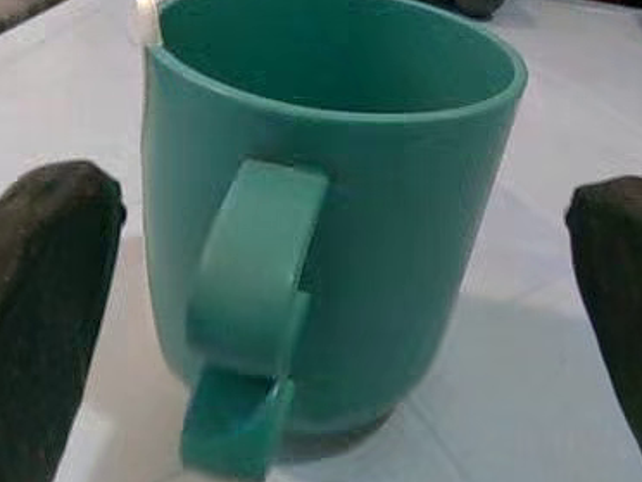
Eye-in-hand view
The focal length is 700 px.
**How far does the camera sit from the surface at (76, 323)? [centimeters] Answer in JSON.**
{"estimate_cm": 8.5}

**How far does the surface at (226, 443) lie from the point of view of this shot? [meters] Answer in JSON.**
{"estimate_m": 0.120}

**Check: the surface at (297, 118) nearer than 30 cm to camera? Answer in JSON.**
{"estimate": true}

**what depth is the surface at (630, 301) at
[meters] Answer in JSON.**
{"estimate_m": 0.088}

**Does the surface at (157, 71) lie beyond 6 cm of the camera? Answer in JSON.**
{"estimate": true}

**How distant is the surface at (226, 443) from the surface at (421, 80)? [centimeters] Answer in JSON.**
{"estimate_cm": 10.8}

